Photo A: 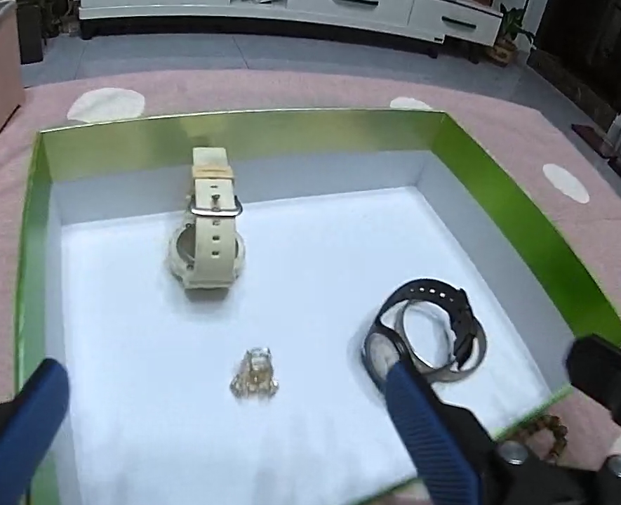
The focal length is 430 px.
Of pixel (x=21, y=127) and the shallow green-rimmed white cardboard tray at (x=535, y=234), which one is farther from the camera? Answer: pixel (x=21, y=127)
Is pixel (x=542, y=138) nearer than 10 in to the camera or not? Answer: no
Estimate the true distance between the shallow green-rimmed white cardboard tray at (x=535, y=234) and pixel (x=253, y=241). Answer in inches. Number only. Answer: 7.1
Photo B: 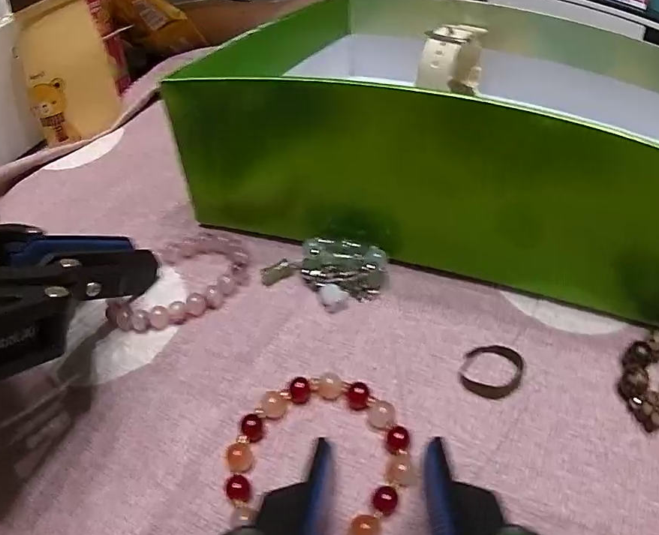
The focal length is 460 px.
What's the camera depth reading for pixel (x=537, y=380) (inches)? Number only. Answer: 5.5
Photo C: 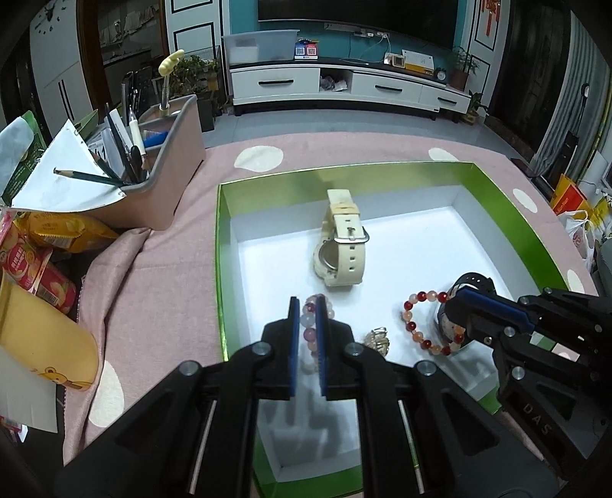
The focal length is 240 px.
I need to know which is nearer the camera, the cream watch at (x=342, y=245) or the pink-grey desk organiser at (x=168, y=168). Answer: cream watch
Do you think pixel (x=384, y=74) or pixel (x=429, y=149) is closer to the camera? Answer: pixel (x=429, y=149)
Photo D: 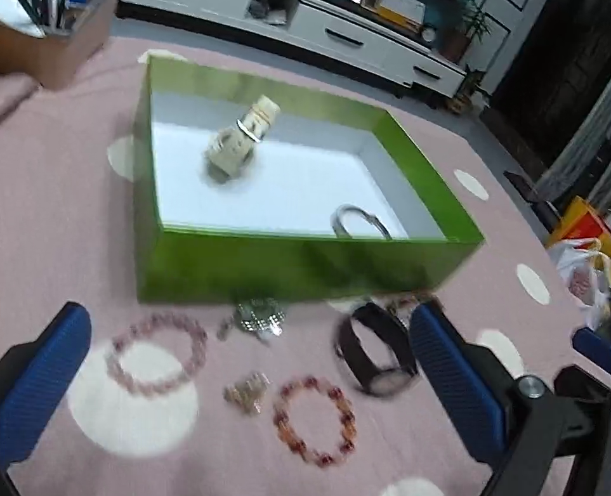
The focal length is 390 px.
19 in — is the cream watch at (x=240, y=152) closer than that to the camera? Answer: yes
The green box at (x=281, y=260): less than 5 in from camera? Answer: no
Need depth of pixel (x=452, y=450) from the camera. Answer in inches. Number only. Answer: 10.0
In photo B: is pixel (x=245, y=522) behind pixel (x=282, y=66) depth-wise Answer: no
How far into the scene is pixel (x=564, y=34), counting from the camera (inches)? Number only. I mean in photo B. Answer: 10.1
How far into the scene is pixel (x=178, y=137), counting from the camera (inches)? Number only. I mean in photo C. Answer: 9.1
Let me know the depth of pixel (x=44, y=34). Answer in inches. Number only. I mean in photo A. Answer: 49.1
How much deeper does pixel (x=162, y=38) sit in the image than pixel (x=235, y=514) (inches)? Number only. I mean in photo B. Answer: 10.7
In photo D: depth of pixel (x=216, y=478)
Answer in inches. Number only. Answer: 7.1
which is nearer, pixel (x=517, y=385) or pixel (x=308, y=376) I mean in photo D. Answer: pixel (x=517, y=385)
